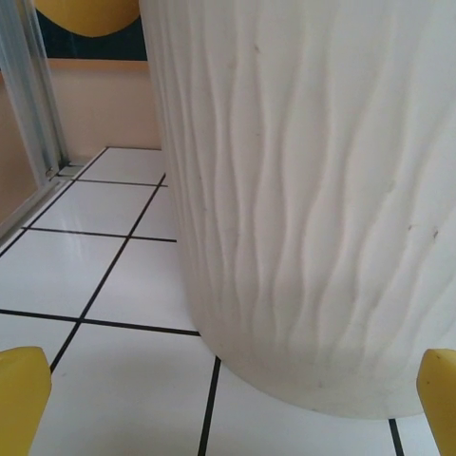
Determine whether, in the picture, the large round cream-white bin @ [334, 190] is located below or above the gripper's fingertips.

above

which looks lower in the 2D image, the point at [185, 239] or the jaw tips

the jaw tips

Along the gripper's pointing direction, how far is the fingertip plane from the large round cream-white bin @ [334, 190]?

2.1 in

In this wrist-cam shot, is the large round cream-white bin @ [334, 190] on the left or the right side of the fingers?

right

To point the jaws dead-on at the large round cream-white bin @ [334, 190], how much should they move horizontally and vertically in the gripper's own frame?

right by 1.4 in and up by 1.1 in

